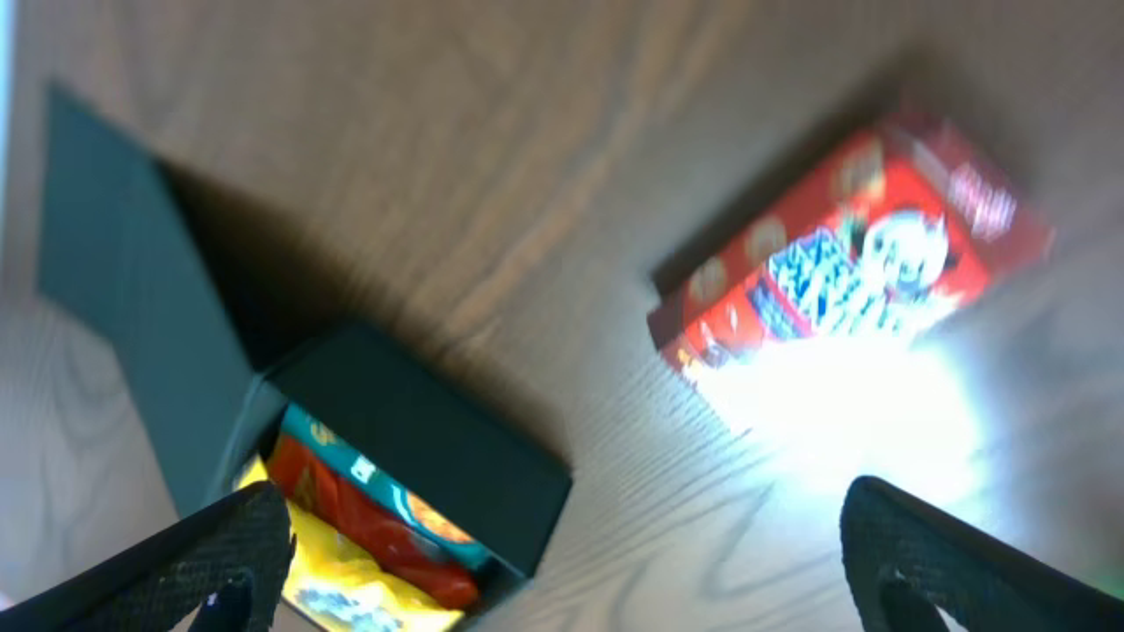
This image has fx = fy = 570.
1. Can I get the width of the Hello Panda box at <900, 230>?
Maybe 7.0 cm.
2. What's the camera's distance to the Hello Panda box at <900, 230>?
20.8 cm from the camera.
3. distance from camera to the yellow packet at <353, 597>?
About 35.5 cm from the camera.
